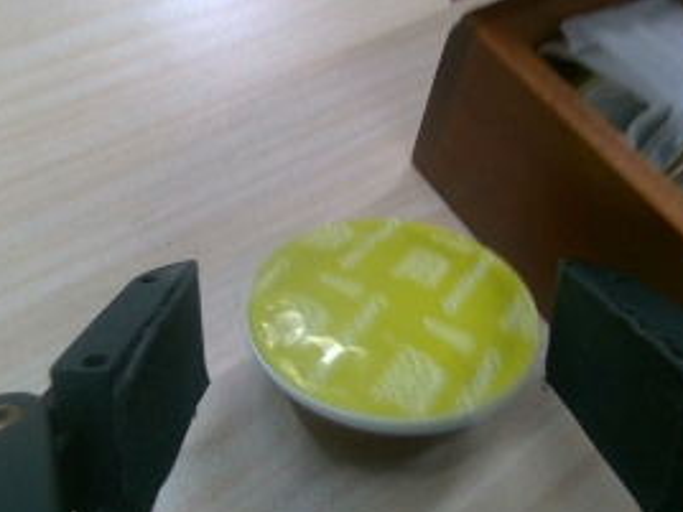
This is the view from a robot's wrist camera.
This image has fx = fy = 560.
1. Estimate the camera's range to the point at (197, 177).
Depth: 15.7 cm.
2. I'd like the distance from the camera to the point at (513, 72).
Estimated at 11.1 cm.
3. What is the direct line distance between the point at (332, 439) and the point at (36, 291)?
8.3 cm or so.
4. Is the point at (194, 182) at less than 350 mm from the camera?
yep
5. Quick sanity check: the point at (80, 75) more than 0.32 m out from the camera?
nope
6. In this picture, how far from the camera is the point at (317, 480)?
The camera is 12.3 cm from the point at (317, 480).
